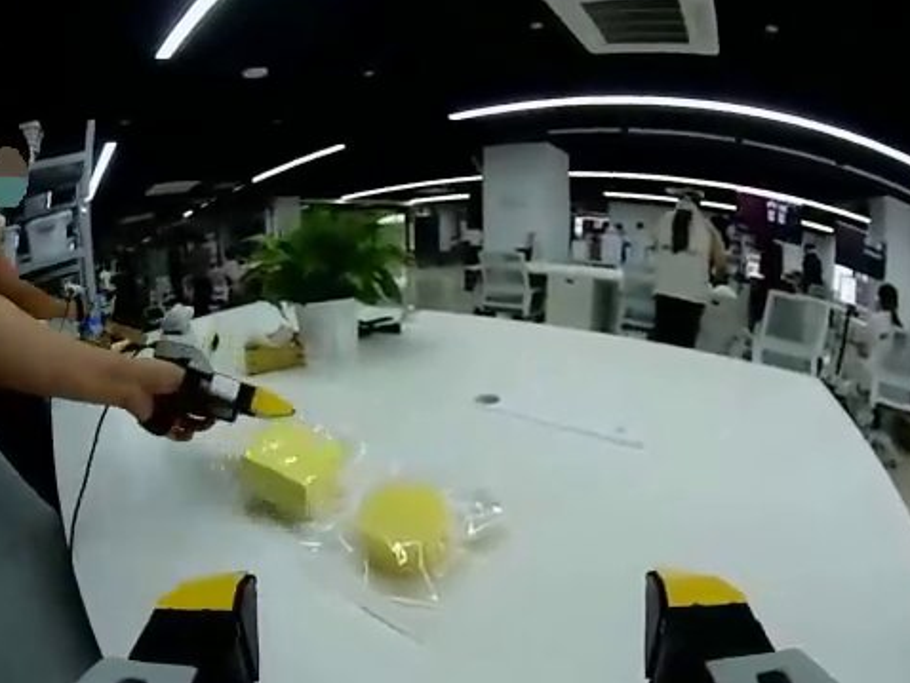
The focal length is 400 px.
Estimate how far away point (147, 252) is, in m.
4.040
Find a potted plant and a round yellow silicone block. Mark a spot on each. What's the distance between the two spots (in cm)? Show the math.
Potted plant: at (328, 265), depth ≈ 77.8 cm
Round yellow silicone block: at (404, 522), depth ≈ 30.9 cm
Gap across the image ≈ 43.8 cm
Depth gap = 77.8 - 30.9 = 46.9 cm
Total distance = √(gap across the image² + depth gap²) = √(43.8² + 46.9²) = 64.2 cm
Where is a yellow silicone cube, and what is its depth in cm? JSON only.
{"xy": [290, 465], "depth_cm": 38.2}
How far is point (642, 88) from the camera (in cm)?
260.4
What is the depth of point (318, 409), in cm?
60.9
